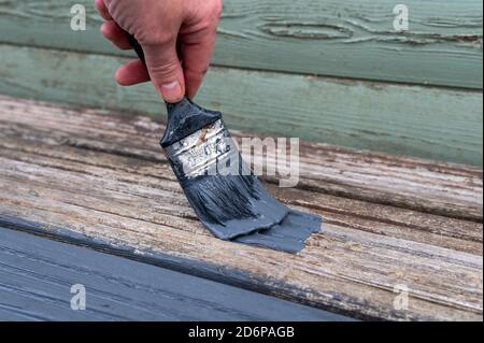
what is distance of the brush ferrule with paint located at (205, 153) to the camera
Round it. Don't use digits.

Sixty-nine centimetres

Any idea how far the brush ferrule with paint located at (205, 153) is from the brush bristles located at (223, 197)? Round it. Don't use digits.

Four centimetres

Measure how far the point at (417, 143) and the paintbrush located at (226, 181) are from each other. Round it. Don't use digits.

Twenty-five centimetres

